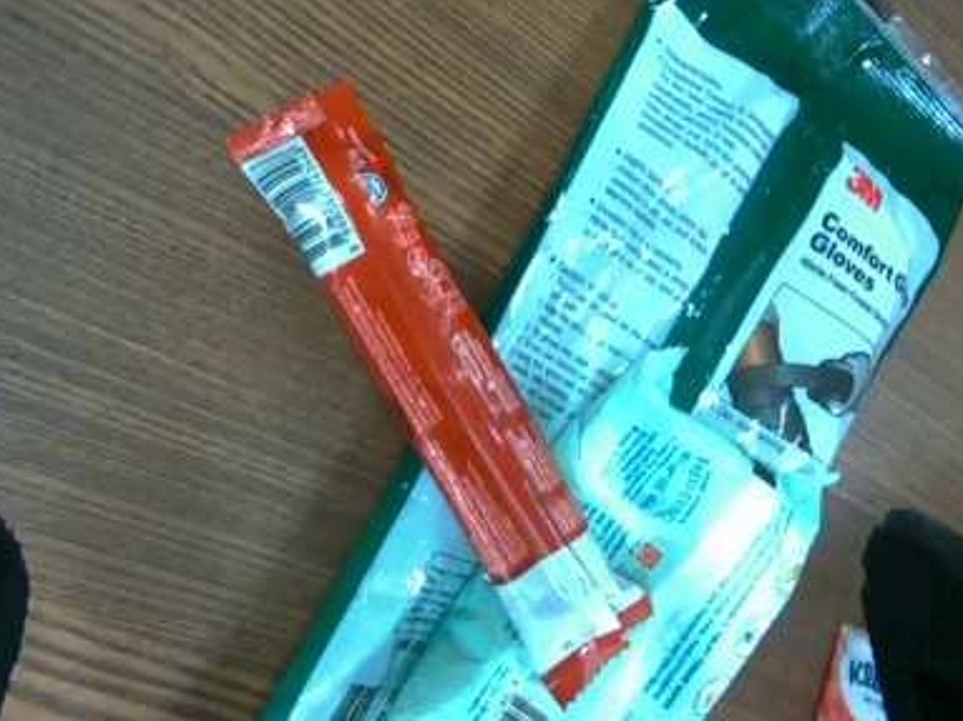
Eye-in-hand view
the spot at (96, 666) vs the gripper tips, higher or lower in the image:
Lower
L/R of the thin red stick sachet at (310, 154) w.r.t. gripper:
Left
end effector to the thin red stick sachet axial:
11.2 centimetres
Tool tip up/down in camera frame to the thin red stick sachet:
Up
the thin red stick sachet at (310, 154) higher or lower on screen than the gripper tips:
Higher
